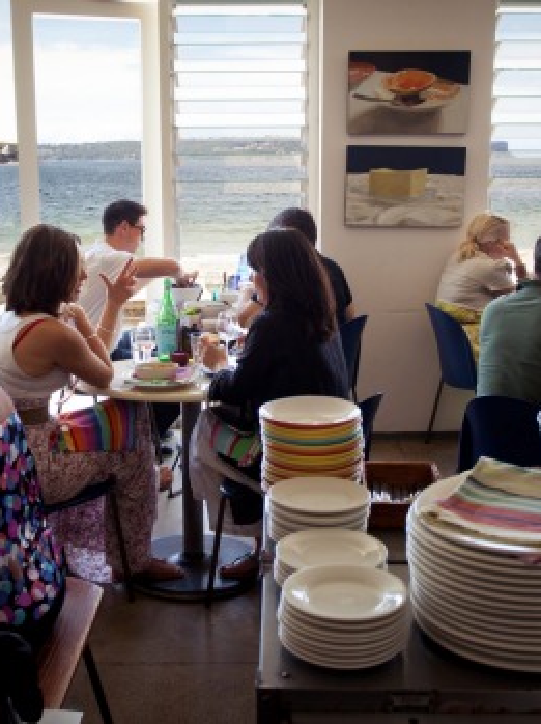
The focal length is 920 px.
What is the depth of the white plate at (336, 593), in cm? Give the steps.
Endpoints: (281, 593), (407, 593)
True size: about 19.0 cm
Apparent size = 407 - 281 = 126 px
Distance = focal length * true size / apparent size = 920 * 19.0 / 126 = 138.7 cm
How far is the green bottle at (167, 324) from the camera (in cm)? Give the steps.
Endpoints: (167, 278), (167, 360)
True size: about 35.4 cm
Apparent size = 360 - 278 = 82 px
Distance = focal length * true size / apparent size = 920 * 35.4 / 82 = 397.2 cm
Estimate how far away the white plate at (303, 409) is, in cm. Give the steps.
Endpoints: (258, 411), (360, 411)
True size: about 25.3 cm
Apparent size = 360 - 258 = 102 px
Distance = focal length * true size / apparent size = 920 * 25.3 / 102 = 228.2 cm
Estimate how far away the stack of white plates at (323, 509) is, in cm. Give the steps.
Endpoints: (264, 512), (370, 499)
True size: about 20.3 cm
Apparent size = sqrt((370 - 264)^2 + (512 - 499)^2) = 107 px
Distance = focal length * true size / apparent size = 920 * 20.3 / 107 = 174.5 cm
